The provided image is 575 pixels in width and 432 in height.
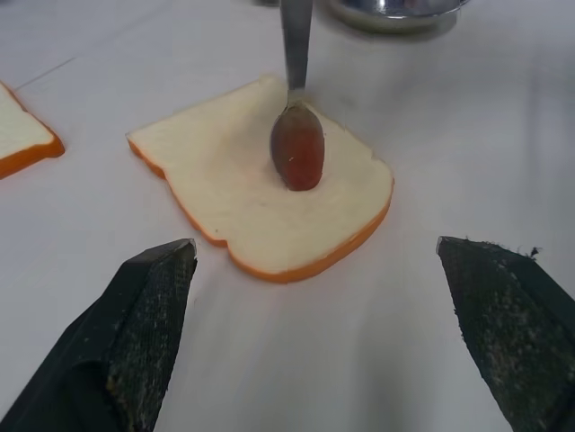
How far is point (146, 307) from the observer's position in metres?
0.069

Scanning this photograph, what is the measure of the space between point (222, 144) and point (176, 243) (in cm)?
12.2

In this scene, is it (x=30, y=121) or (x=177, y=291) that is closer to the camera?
(x=177, y=291)

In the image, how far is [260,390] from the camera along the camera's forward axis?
0.439ft

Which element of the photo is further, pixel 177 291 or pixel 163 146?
pixel 163 146

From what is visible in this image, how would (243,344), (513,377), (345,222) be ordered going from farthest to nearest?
(345,222), (243,344), (513,377)

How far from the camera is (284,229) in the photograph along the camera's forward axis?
16.9 centimetres

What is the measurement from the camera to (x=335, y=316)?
0.501 feet

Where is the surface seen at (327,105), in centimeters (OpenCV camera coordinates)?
(2.9, -7.9, 24.7)

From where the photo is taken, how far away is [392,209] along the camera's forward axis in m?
0.190

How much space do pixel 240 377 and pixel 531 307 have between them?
10.6 centimetres

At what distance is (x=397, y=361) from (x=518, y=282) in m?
0.083

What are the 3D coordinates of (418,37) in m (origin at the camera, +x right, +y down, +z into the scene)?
(0.116, -0.160, 0.309)

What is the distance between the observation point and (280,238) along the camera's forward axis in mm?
166

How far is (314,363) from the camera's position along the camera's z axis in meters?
0.140

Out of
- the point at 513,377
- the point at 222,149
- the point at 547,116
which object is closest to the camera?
the point at 513,377

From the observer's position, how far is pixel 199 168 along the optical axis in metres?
0.195

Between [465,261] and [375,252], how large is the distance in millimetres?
86

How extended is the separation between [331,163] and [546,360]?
0.481ft

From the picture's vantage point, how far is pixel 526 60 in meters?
0.284

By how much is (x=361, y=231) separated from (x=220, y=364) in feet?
0.280

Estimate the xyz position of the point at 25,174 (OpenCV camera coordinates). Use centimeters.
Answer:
(-15.4, -2.7, 20.9)

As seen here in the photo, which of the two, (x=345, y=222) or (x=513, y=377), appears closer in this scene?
(x=513, y=377)
